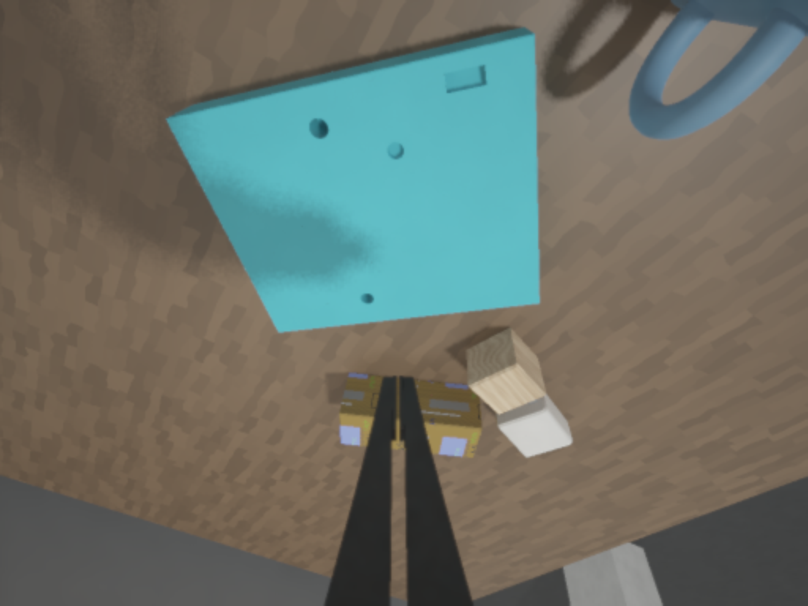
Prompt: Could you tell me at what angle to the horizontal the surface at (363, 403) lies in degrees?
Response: 90

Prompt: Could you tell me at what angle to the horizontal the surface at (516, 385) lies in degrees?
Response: 0

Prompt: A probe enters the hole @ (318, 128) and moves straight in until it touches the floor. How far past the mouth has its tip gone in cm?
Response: 1.4

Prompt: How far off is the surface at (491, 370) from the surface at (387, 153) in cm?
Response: 13.3

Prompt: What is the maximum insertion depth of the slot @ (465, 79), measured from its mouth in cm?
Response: 0.4

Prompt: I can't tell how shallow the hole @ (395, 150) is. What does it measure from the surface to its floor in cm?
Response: 0.4

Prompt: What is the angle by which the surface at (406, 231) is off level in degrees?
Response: 0

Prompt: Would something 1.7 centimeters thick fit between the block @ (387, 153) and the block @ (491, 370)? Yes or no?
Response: yes

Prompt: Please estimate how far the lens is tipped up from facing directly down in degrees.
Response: 39

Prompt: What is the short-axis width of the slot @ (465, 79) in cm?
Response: 0.7

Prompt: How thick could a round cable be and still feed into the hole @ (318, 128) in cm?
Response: 0.8

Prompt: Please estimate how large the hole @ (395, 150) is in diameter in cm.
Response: 0.7

